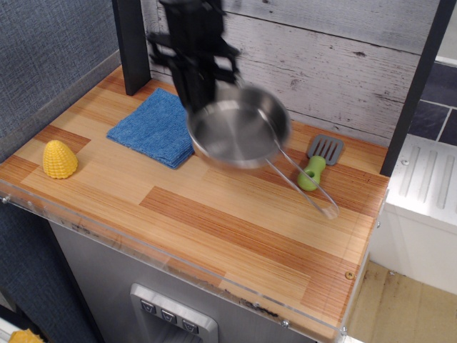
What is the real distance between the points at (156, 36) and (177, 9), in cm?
5.5
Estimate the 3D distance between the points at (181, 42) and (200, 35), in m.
0.02
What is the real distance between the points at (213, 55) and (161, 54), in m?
0.07
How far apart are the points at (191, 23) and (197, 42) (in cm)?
1.8
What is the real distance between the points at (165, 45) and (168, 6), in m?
0.04
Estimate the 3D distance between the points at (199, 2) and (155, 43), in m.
0.07
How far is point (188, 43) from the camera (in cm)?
36.9
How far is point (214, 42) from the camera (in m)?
0.38
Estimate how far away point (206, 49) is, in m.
0.37
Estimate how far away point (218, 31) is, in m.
0.39
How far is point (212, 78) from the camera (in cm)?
38.5
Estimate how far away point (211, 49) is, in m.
0.37
